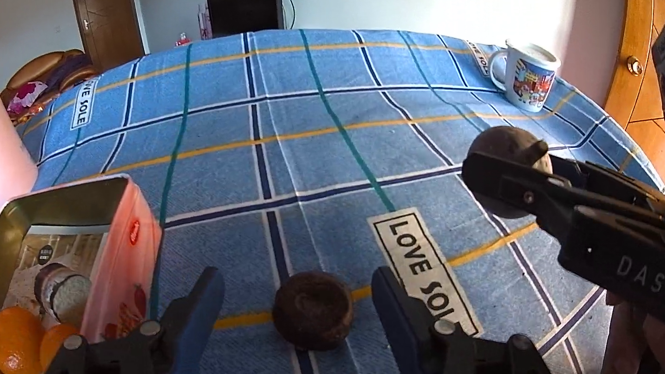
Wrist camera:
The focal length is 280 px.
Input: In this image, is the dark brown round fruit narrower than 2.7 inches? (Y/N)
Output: Y
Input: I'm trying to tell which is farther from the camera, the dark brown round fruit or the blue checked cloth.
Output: Probably the blue checked cloth.
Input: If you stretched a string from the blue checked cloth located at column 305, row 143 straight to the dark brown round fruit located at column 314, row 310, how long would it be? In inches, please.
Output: It's about 6.4 inches.
